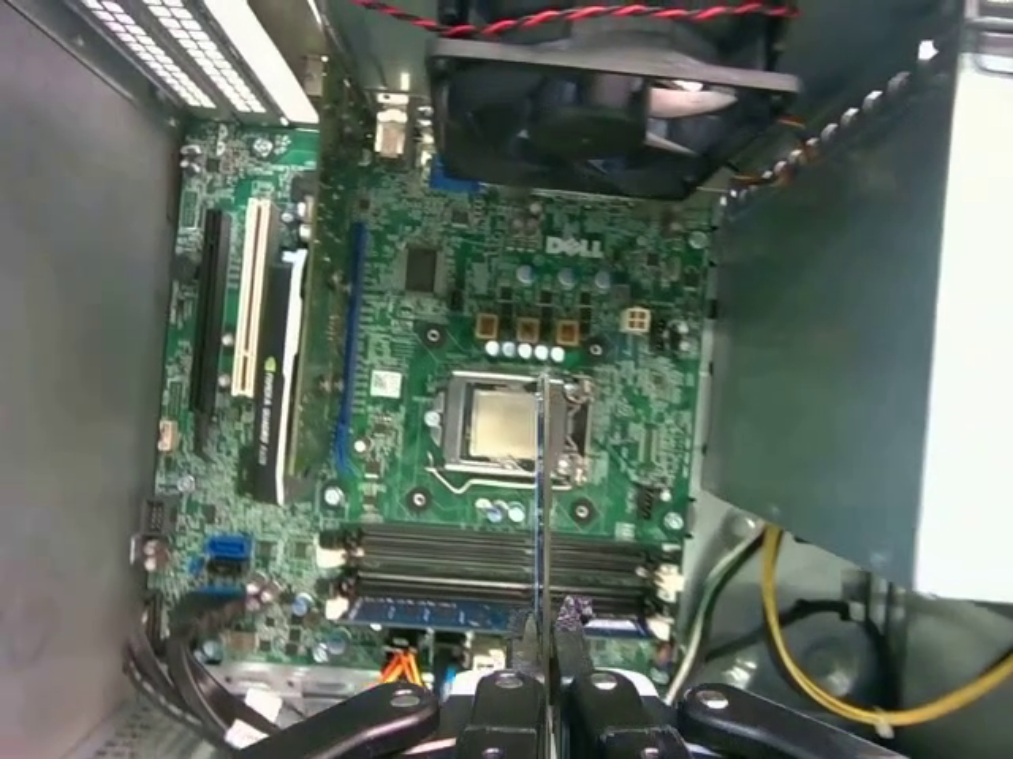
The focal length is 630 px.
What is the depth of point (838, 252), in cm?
19.9
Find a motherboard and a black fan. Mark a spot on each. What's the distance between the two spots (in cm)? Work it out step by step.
Motherboard: pixel (374, 309), depth ≈ 28.7 cm
Black fan: pixel (607, 106), depth ≈ 17.5 cm
Offset in the image plane ≈ 9.8 cm
Depth offset = 28.7 - 17.5 = 11.2 cm
Straight-line distance = sqrt(offset in the image plane^2 + depth offset^2) = sqrt(9.8^2 + 11.2^2) = 14.9 cm
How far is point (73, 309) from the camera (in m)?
0.225
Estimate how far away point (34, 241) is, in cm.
20.4
